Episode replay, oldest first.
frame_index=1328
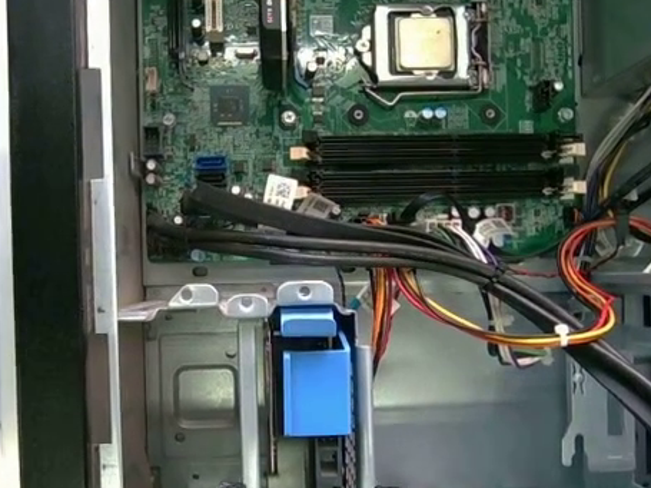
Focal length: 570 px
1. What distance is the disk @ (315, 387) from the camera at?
Approx. 17.1 centimeters
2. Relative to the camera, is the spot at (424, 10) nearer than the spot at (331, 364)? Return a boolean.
False
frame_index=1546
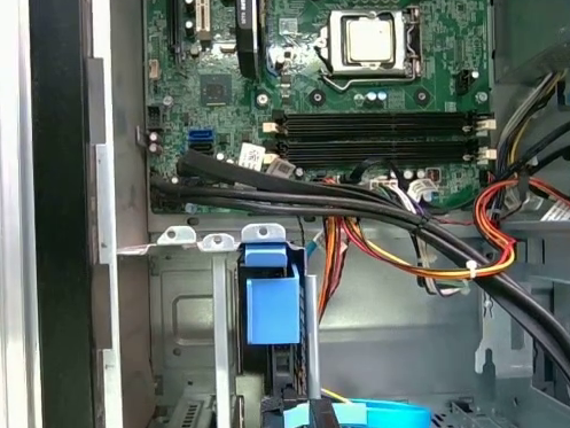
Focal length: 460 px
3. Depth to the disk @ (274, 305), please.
Approx. 17.8 centimeters
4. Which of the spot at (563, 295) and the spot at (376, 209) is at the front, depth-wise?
The spot at (376, 209)
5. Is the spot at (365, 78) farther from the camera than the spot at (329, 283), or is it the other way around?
The spot at (365, 78)
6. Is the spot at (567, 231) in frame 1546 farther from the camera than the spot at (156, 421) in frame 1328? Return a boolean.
False
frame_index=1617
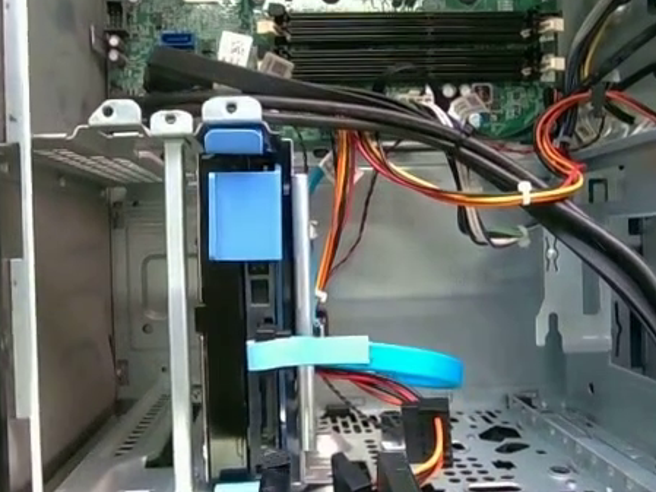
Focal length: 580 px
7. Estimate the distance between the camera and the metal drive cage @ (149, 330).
Approx. 31.8 centimeters
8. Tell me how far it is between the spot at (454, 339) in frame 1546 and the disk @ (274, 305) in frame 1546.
Approx. 21.8 centimeters
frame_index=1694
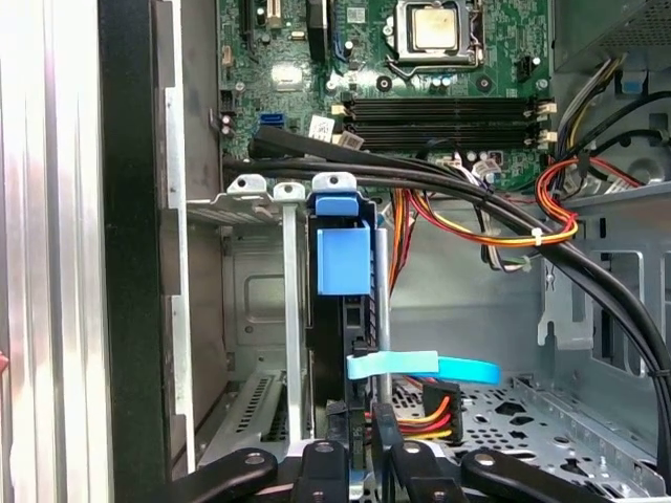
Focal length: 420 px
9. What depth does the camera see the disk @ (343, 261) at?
Approx. 16.3 centimeters
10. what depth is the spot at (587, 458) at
Approx. 20.9 centimeters
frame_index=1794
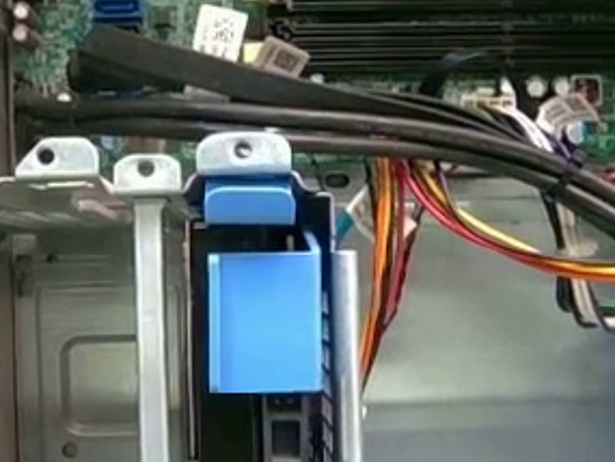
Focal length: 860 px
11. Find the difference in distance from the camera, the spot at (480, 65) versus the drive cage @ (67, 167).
Approx. 14.1 centimeters
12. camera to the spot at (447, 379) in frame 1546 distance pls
Approx. 33.8 centimeters
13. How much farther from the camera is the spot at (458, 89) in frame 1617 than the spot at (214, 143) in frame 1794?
15.3 centimeters
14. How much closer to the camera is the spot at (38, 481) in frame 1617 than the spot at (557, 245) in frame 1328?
16.4 centimeters
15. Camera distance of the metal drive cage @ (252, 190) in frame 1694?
Approx. 16.1 centimeters
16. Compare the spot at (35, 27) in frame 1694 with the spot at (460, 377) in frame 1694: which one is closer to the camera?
The spot at (460, 377) in frame 1694
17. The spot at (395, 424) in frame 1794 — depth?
Approx. 31.4 centimeters
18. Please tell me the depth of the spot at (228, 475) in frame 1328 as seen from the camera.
Approx. 31.4 centimeters
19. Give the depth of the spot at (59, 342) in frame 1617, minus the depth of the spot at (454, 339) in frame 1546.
-11.4 centimeters
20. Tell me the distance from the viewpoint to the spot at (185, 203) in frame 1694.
Approx. 15.2 centimeters
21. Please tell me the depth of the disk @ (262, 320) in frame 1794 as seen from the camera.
Approx. 15.6 centimeters
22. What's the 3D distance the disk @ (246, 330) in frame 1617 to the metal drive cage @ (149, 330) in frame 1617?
Approx. 16.4 centimeters
